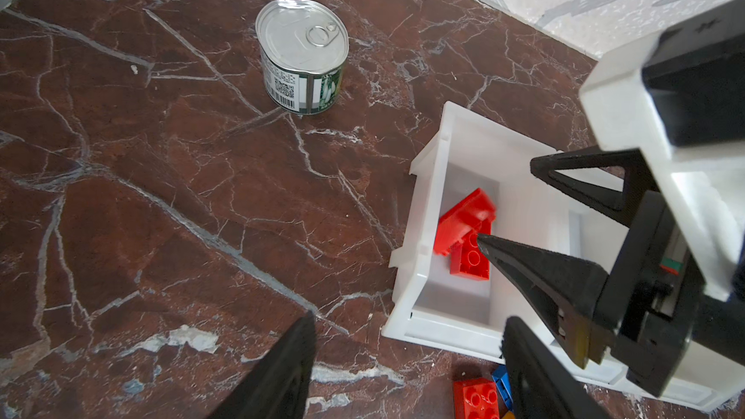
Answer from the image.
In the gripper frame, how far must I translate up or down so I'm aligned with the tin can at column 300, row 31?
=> Up: 7.5 centimeters.
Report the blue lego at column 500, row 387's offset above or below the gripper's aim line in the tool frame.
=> Down: 19.4 centimeters.
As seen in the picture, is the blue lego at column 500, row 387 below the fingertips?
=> Yes.
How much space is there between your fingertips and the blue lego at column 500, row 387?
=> About 23.0 centimeters.
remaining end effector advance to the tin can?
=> About 21.4 centimeters.
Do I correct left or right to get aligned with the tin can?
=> Left.
